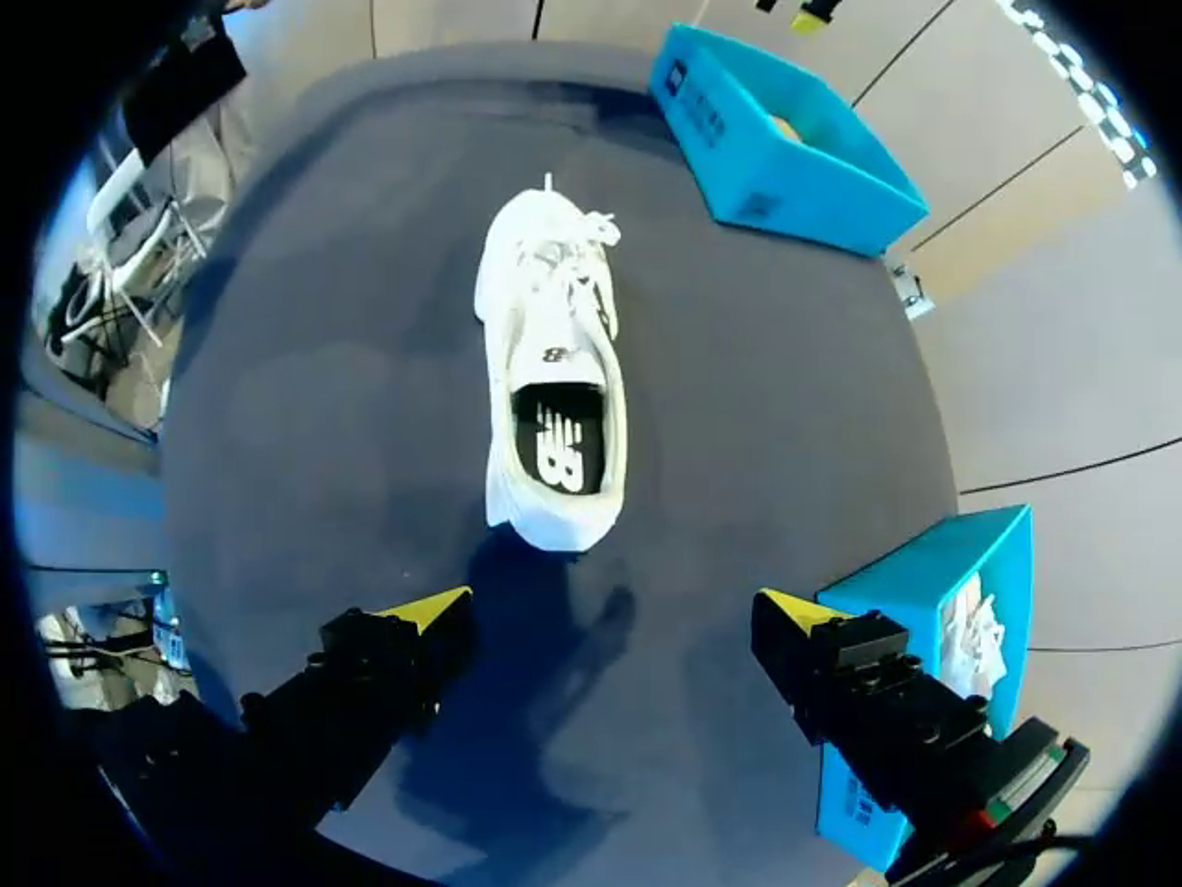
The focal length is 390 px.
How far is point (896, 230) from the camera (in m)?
0.37
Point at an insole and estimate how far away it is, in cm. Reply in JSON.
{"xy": [560, 414], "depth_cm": 20.7}
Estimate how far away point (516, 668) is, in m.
0.25
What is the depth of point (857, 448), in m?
0.36
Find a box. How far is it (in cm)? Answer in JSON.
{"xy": [819, 180], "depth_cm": 29.5}
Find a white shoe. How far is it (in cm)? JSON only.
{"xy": [543, 281], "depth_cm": 22.2}
